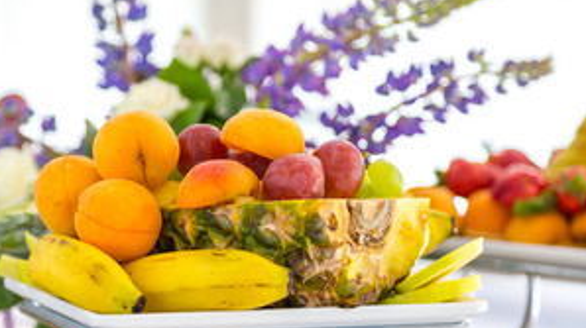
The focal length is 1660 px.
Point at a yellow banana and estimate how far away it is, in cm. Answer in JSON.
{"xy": [207, 279], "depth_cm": 87.2}
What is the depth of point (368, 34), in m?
1.122
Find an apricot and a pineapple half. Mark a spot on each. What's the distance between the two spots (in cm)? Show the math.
Apricot: at (136, 148), depth ≈ 93.5 cm
Pineapple half: at (313, 242), depth ≈ 87.2 cm
Offset across the image ≈ 11.0 cm
Depth offset = 93.5 - 87.2 = 6.3 cm
Total distance = √(offset across the image² + depth offset²) = √(11.0² + 6.3²) = 12.7 cm
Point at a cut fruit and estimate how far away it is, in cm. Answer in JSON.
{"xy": [437, 291], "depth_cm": 89.4}
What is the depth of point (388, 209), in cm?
89.4
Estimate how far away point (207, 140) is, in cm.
97.2
